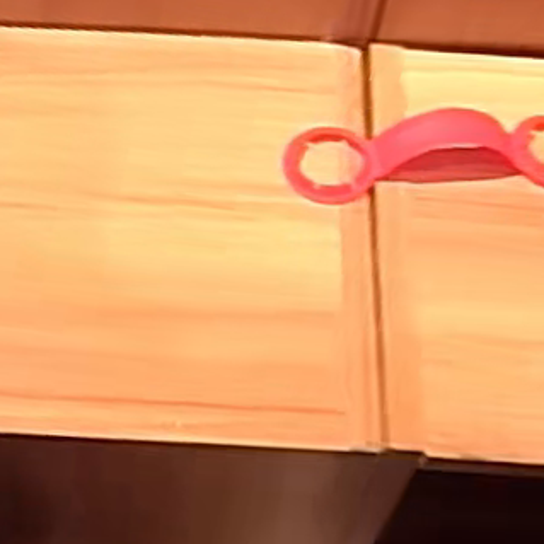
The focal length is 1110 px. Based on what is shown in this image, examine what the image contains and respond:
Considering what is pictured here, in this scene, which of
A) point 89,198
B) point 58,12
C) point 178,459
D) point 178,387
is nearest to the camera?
point 178,387

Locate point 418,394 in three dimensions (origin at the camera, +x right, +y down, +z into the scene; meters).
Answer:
(0.055, 0.046, 0.425)

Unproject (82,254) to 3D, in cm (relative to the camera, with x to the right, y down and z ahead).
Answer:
(-7.6, -0.7, 44.5)

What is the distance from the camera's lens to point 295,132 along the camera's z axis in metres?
0.486

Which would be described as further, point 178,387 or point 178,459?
point 178,459

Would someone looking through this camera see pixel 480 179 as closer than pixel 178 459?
Yes

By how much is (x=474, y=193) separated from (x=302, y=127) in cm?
7.8

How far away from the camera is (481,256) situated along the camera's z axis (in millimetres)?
463

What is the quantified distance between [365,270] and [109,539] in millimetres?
332

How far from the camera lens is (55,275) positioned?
1.437ft

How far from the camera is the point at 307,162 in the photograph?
473 mm

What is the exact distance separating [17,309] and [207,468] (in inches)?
11.40

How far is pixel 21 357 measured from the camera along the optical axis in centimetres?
41.7

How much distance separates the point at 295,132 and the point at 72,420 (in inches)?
6.40

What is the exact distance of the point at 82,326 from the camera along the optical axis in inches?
16.78

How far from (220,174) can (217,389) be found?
3.94 inches

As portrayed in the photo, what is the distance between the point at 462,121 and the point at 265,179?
0.284 ft

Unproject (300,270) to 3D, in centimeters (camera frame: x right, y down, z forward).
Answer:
(1.1, -0.1, 45.0)

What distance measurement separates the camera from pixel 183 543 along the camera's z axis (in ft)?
2.322

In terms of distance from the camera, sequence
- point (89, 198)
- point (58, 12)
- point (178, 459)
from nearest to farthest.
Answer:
point (89, 198) → point (58, 12) → point (178, 459)

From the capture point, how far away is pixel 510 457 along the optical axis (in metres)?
0.418

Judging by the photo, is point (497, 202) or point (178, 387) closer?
point (178, 387)

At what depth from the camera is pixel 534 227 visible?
1.561 feet
